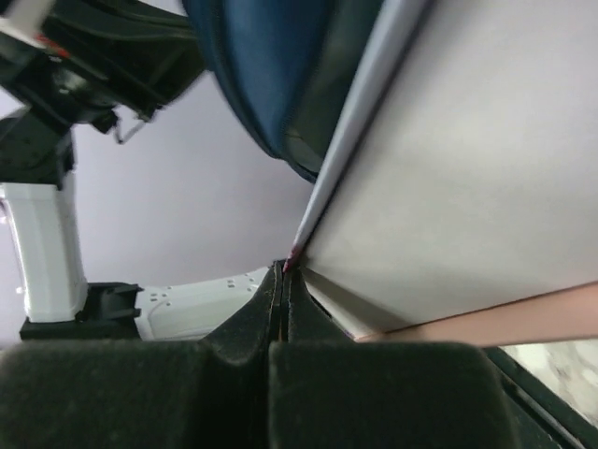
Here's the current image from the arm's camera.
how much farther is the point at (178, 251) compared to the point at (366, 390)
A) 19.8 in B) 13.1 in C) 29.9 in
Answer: C) 29.9 in
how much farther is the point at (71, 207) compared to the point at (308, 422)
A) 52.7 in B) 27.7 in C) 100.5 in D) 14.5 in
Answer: D) 14.5 in
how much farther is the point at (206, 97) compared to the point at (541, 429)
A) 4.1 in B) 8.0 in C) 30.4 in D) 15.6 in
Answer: D) 15.6 in
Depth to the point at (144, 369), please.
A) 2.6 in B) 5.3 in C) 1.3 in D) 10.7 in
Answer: C) 1.3 in
